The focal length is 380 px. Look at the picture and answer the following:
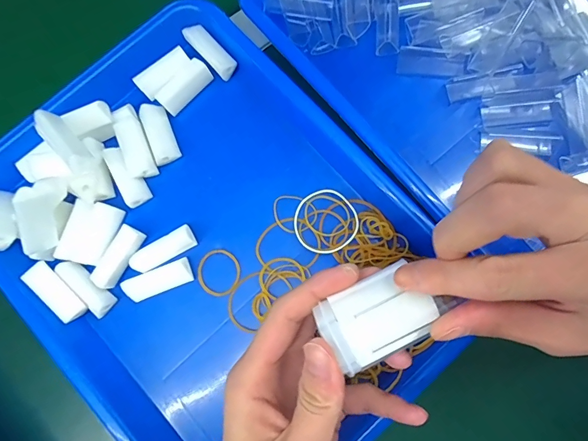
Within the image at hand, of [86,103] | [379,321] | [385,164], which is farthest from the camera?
[86,103]

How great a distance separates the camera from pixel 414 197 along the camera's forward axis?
0.844 ft

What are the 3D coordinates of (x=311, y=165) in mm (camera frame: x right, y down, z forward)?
(14, -43, 293)

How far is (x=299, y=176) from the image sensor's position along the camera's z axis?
29.3 cm

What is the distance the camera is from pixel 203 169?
302mm

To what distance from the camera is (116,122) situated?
0.977 feet

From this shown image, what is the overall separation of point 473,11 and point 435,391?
0.314m

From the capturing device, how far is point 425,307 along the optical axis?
0.170 metres

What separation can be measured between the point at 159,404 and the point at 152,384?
15 millimetres

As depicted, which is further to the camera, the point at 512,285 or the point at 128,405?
the point at 128,405

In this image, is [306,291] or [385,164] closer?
[306,291]

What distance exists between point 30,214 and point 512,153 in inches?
11.08

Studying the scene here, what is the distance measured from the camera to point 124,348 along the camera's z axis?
28.7cm

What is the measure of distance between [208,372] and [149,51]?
9.64 inches

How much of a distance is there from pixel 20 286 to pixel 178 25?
0.220m

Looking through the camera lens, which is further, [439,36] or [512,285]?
[439,36]

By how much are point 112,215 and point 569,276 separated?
29.0cm

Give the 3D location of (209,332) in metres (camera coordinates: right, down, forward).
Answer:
(-0.061, 0.081, 0.281)

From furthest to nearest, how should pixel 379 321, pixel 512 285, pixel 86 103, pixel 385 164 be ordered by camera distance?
pixel 86 103 → pixel 385 164 → pixel 379 321 → pixel 512 285

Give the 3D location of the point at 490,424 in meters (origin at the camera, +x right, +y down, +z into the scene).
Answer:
(0.166, 0.171, 0.304)

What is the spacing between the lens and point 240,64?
30.4 cm

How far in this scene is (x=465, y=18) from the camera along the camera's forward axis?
0.275m

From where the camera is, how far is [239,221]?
0.291m
